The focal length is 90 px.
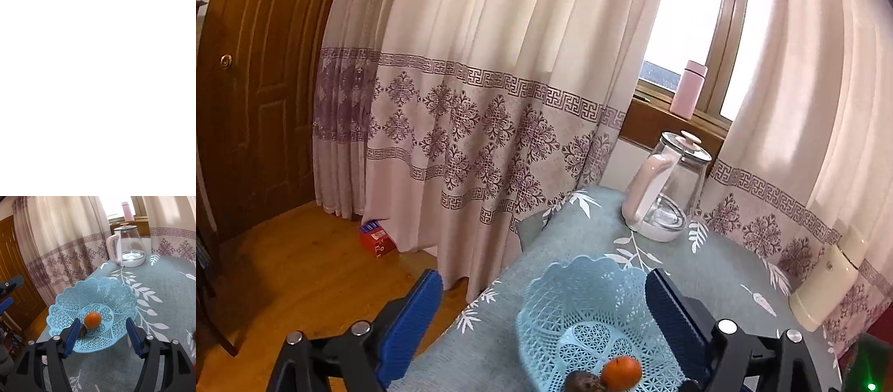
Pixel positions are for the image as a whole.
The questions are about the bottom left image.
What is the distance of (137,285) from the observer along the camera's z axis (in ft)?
0.949

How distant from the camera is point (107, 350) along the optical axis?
0.538ft

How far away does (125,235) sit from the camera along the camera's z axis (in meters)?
0.333

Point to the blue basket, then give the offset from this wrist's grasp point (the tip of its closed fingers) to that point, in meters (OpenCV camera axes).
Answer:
(67, 304), offset (-0.097, -0.007, 0.137)

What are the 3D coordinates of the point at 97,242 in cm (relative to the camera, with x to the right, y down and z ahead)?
(-0.6, -36.0, 57.6)

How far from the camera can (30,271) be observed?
113.5 centimetres

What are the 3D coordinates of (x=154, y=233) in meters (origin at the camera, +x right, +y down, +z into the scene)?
(0.304, -0.338, 0.359)

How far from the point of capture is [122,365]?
13.2cm

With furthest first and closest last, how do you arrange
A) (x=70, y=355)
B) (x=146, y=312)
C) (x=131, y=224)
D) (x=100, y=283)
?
(x=131, y=224) → (x=100, y=283) → (x=146, y=312) → (x=70, y=355)

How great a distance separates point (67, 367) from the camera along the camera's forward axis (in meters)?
0.148

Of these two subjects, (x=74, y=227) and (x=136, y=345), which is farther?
(x=74, y=227)

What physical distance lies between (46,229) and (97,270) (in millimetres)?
816

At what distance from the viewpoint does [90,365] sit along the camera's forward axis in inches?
5.72

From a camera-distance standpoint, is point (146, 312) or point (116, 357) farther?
point (146, 312)

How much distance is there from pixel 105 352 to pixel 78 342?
0.201 feet

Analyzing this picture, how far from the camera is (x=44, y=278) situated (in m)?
1.253

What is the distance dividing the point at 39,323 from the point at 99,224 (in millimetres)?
1720

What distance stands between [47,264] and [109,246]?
99.0cm
